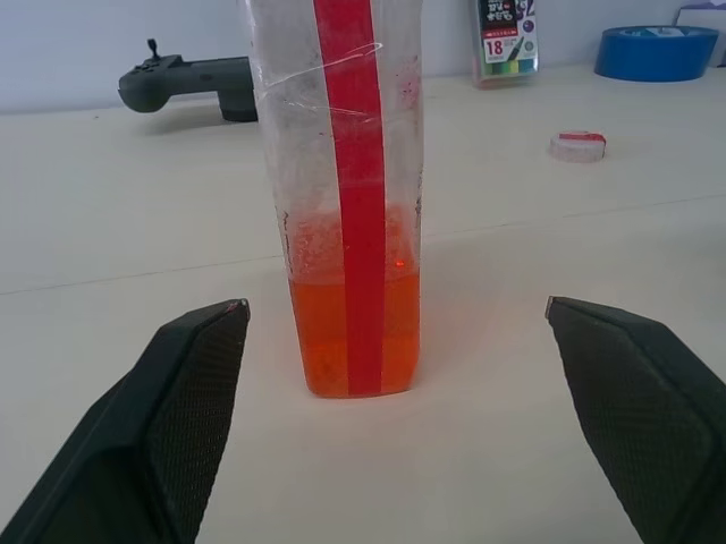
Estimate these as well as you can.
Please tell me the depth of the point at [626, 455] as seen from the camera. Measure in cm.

Around 7.3 cm.

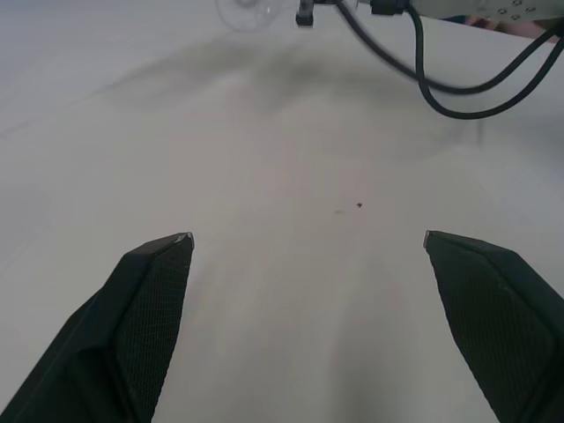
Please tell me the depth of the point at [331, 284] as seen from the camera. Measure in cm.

Around 17.0 cm.

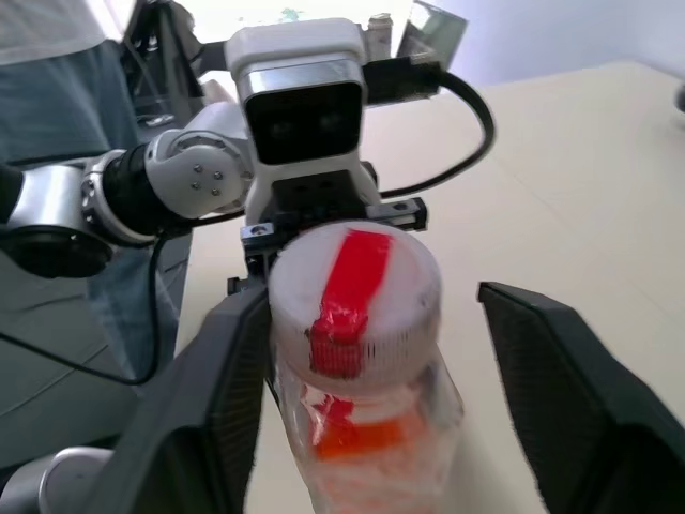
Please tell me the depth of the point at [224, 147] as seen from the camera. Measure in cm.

Around 25.2 cm.

